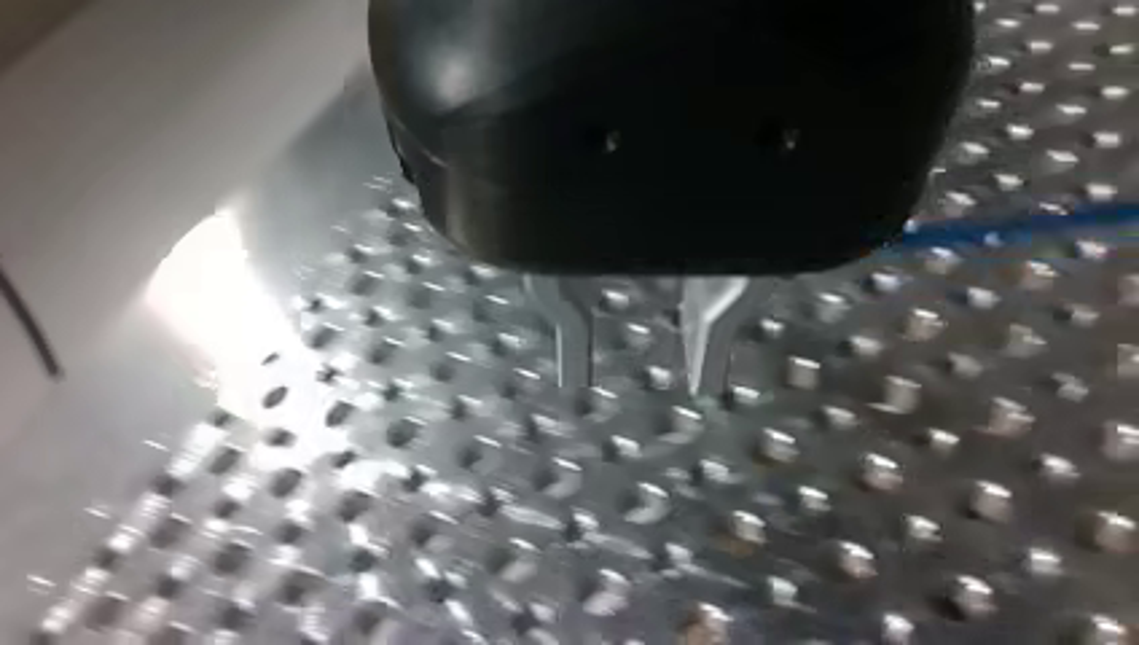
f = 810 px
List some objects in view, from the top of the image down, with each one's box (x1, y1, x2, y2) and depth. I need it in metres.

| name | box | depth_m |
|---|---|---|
| blue cord | [889, 204, 1139, 250] | 0.194 |
| black cord | [0, 269, 64, 379] | 0.258 |

